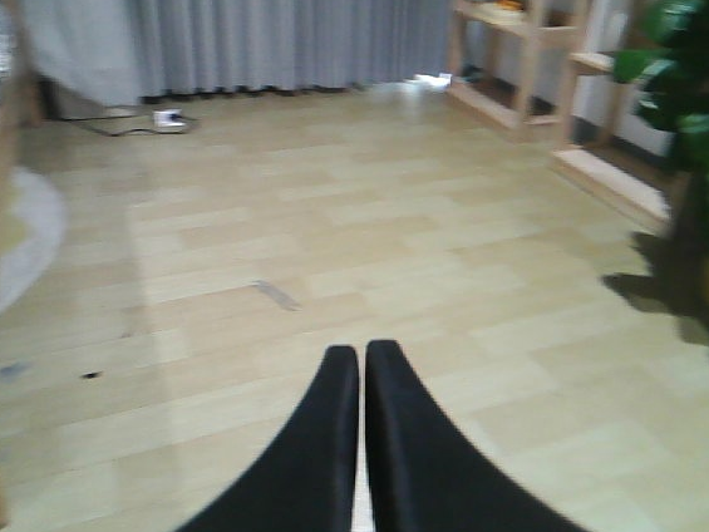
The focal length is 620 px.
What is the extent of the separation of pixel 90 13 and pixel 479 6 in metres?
1.766

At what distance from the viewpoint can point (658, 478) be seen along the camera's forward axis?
127.3cm

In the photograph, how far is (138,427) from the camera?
130.6cm

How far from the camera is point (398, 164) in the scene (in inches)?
99.95

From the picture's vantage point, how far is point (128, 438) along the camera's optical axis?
128.2 cm

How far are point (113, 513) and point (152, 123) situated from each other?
2.038 m

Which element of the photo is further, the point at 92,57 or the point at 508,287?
the point at 92,57

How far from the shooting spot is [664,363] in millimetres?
1570

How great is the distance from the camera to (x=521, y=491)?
0.071 meters

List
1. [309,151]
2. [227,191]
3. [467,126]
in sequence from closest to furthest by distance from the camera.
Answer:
[227,191], [309,151], [467,126]

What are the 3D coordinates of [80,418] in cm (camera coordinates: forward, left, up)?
(131.7, 56.4, -31.3)

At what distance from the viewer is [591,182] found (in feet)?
7.805

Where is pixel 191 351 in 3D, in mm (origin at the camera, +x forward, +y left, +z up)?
(1514, 391, -206)

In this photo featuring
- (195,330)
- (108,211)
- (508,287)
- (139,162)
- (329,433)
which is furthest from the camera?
(139,162)

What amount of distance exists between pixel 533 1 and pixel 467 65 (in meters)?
1.009

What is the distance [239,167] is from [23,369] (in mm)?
1213

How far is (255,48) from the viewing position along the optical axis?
3026 millimetres

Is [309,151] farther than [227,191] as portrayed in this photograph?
Yes

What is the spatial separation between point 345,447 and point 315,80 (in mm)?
3336

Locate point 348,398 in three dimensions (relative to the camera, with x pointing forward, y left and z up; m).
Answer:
(0.096, 0.001, -0.020)

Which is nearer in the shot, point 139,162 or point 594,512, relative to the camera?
point 594,512

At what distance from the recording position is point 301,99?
3.191 m

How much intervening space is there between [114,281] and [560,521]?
1811 millimetres
